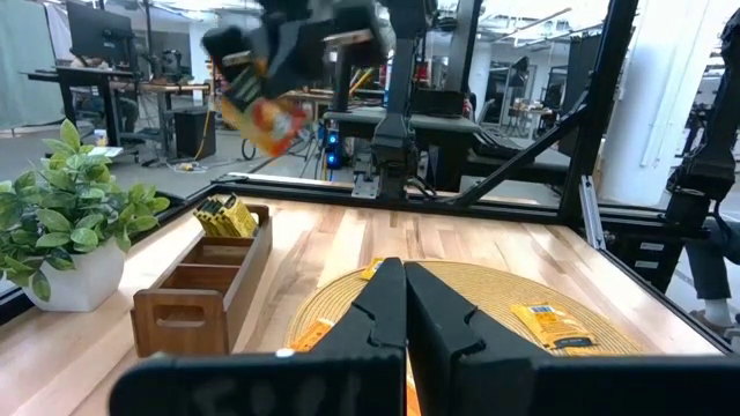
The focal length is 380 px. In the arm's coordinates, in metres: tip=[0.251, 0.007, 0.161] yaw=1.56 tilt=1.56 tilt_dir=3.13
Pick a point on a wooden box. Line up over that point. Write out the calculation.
Wooden box: at (189, 312)
Going straight down, the gripper lands: below the picture
Offset right in the picture ≈ -0.157 m
Offset up in the picture ≈ 0.174 m
Picture right, in the arm's axes = (cos(yaw), sin(yaw)) = (cos(1.56), sin(1.56)) = (0.011, 1.000)
Picture up, in the arm's axes = (-sin(yaw), cos(yaw)) = (-1.000, 0.011)
Move = offset right · picture right + offset up · picture up = -0.157 · (0.011, 1.000) + 0.174 · (-1.000, 0.011) = (-0.176, -0.155) m
Goal = tip + move = (0.251, 0.007) + (-0.176, -0.155) = (0.075, -0.148) m
Length of the move = √((-0.176)² + (-0.155)²) = 0.235 m
Already lined up (within 0.02 m)? 0.235 ≥ 0.02, so no
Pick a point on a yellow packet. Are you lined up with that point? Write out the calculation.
Yellow packet: at (556, 328)
Going straight down, the gripper lands: below the picture
Offset right in the picture ≈ 0.158 m
Offset up in the picture ≈ 0.167 m
Picture right, in the arm's axes = (cos(yaw), sin(yaw)) = (cos(1.56), sin(1.56)) = (0.011, 1.000)
Picture up, in the arm's axes = (-sin(yaw), cos(yaw)) = (-1.000, 0.011)
Move = offset right · picture right + offset up · picture up = 0.158 · (0.011, 1.000) + 0.167 · (-1.000, 0.011) = (-0.165, 0.160) m
Goal = tip + move = (0.251, 0.007) + (-0.165, 0.160) = (0.086, 0.167) m
Length of the move = √((-0.165)² + 0.160²) = 0.230 m
Lined up (within 0.02 m)? 0.230 ≥ 0.02, so no
